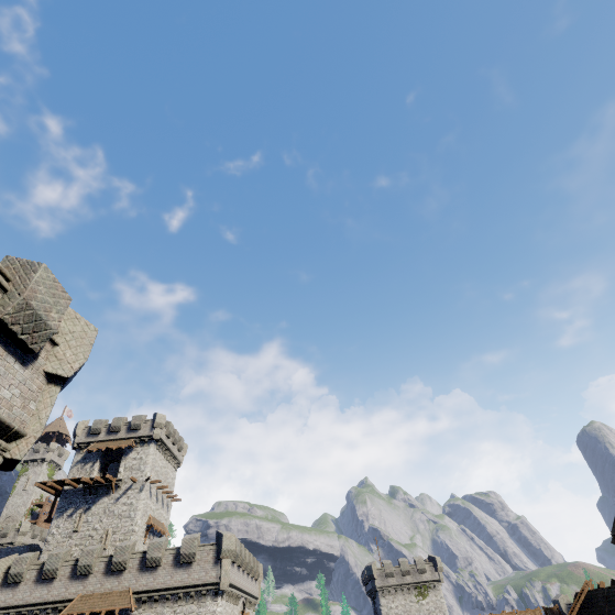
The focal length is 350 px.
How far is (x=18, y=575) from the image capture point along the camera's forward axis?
101ft

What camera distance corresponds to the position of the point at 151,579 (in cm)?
3087

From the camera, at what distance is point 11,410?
25.8 feet

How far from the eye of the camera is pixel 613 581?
27826 millimetres

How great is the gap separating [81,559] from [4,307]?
35276mm

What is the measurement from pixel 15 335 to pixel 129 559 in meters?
33.6

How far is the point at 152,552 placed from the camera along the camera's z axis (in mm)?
31661

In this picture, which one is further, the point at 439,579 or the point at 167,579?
the point at 439,579

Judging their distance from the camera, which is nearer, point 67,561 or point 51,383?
point 51,383

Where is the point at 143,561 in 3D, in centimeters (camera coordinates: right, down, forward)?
(-1466, 2251, 3170)

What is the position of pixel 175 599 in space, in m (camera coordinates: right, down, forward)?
(-11.23, 24.52, 30.29)

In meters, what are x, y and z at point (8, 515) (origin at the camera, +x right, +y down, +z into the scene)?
(-57.34, 39.55, 67.04)

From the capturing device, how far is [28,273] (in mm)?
8335

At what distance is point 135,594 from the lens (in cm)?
3029

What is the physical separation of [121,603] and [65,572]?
6.44 meters

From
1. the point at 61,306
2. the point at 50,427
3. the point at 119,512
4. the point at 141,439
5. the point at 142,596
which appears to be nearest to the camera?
the point at 61,306

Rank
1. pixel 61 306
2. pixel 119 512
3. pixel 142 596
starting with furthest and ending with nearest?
pixel 119 512 → pixel 142 596 → pixel 61 306

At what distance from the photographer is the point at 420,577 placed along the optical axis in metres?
56.4

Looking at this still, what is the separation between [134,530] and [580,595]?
137 ft

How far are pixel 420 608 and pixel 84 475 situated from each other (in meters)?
51.4

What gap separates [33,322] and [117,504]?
41.5 meters

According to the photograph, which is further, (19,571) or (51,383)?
(19,571)

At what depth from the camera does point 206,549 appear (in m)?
32.1
